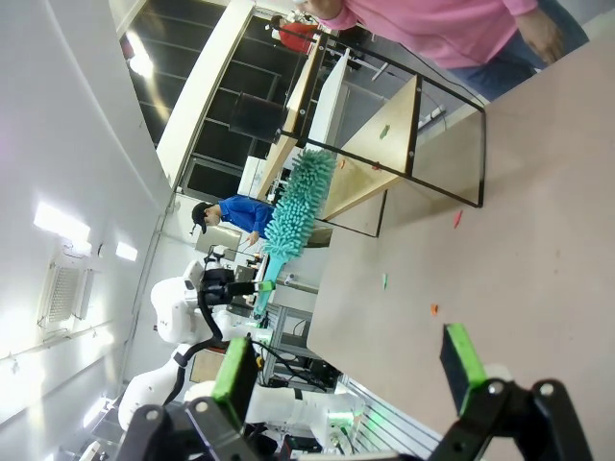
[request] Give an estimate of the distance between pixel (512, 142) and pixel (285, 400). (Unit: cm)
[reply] 85.4
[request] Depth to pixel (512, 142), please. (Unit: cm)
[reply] 48.5
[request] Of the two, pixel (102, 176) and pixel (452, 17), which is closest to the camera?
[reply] pixel (452, 17)
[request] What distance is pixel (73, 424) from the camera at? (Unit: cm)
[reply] 341.9
